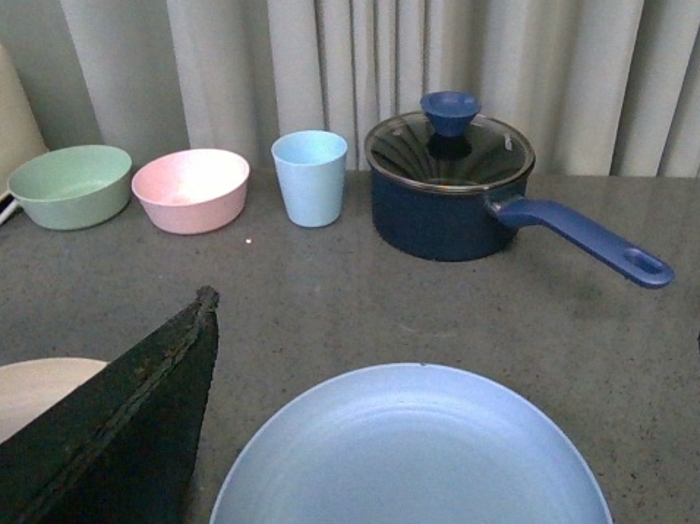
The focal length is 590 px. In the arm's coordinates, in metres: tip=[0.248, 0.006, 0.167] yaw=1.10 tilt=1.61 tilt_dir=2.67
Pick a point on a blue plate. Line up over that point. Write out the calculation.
Blue plate: pixel (407, 451)
Where the gripper would land: below the picture
Offset right in the picture ≈ -0.012 m
Offset up in the picture ≈ 0.181 m
Picture right, in the arm's axes = (cos(yaw), sin(yaw)) = (cos(1.10), sin(1.10)) = (0.454, 0.891)
Picture up, in the arm's axes = (-sin(yaw), cos(yaw)) = (-0.891, 0.454)
Move = offset right · picture right + offset up · picture up = -0.012 · (0.454, 0.891) + 0.181 · (-0.891, 0.454) = (-0.167, 0.071) m
Target = tip + move = (0.248, 0.006) + (-0.167, 0.071) = (0.081, 0.077) m
Distance to move = √((-0.167)² + 0.071²) = 0.181 m
Lined up to begin with (within 0.02 m)? 0.181 ≥ 0.02, so no
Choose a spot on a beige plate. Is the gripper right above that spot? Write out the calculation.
Beige plate: pixel (5, 406)
Where the gripper would land: below the picture
Offset right in the picture ≈ -0.285 m
Offset up in the picture ≈ 0.198 m
Picture right, in the arm's axes = (cos(yaw), sin(yaw)) = (cos(1.10), sin(1.10)) = (0.454, 0.891)
Picture up, in the arm's axes = (-sin(yaw), cos(yaw)) = (-0.891, 0.454)
Move = offset right · picture right + offset up · picture up = -0.285 · (0.454, 0.891) + 0.198 · (-0.891, 0.454) = (-0.306, -0.164) m
Target = tip + move = (0.248, 0.006) + (-0.306, -0.164) = (-0.058, -0.158) m
Distance to move = √((-0.306)² + (-0.164)²) = 0.347 m
Lined up (within 0.02 m)? 0.347 ≥ 0.02, so no
